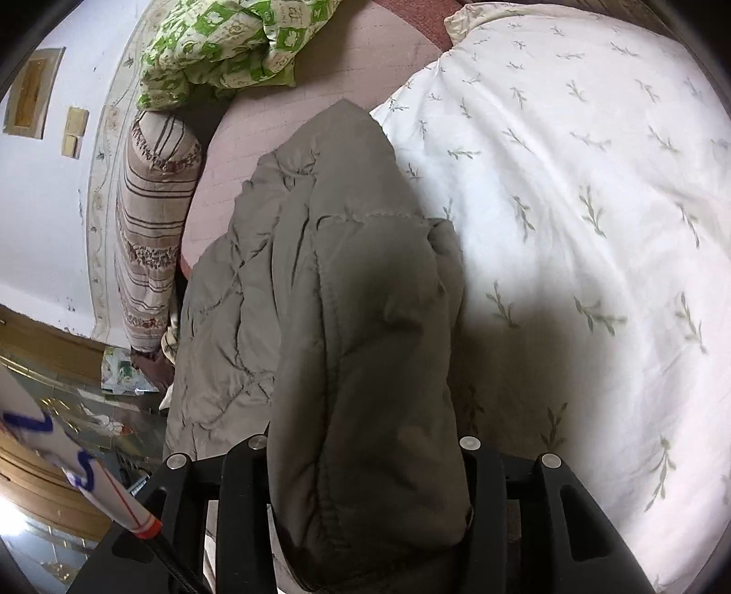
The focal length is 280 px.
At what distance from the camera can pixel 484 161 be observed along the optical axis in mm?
150

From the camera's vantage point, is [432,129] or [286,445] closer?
[286,445]

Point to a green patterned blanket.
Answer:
(219, 50)

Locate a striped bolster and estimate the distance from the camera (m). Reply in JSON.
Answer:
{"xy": [151, 228], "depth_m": 0.440}

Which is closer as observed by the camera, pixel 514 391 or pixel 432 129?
pixel 514 391

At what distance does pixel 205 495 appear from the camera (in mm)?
64

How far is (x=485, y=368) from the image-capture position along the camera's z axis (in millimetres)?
127

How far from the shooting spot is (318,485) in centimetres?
6.2

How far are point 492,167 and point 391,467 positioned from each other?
17.1cm

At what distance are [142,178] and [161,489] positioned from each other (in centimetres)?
54.6

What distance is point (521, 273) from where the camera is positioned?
4.78 inches

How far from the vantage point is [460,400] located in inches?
5.27

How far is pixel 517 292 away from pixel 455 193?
0.275 feet

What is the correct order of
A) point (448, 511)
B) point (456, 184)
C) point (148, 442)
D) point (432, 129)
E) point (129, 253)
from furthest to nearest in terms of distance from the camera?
point (148, 442), point (129, 253), point (432, 129), point (456, 184), point (448, 511)

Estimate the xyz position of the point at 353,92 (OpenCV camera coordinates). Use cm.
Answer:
(-1.1, -30.9, 30.0)

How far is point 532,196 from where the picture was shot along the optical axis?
12.1 centimetres

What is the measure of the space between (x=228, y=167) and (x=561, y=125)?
46.9 cm

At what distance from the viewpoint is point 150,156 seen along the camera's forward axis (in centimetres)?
33.0

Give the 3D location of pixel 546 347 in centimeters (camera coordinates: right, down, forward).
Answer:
(8.1, 1.4, 10.4)
